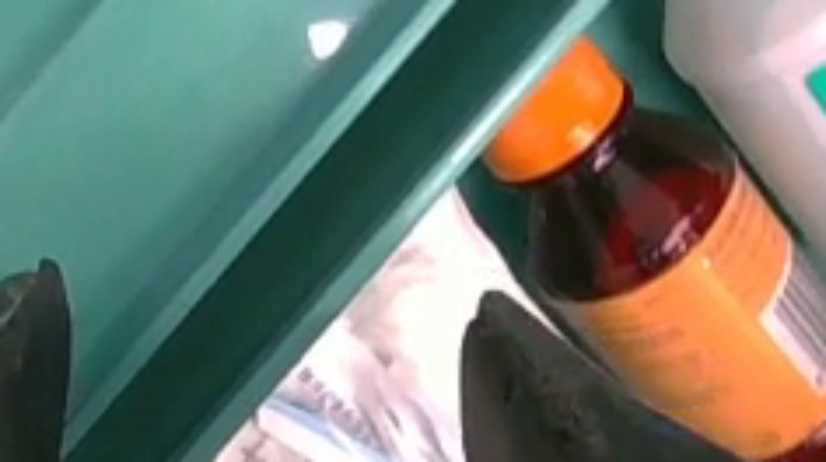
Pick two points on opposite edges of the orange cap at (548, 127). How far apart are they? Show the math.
Real size ≈ 2.8 cm
Edges: (499, 177), (610, 66)
Size in the image = √((610 − 499)² + (177 − 66)²) = 157 px
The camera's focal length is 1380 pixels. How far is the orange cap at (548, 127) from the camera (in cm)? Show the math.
Depth = focal length × real size / size in the image = 1380 × 2.8 / 157 = 24.6 cm
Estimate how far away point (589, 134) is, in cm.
24.3
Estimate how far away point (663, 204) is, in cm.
24.5
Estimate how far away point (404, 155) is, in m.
0.142
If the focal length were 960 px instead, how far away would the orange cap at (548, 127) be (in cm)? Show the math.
Depth = focal length × real size / size in the image = 960 × 2.8 / 157 = 17.1 cm
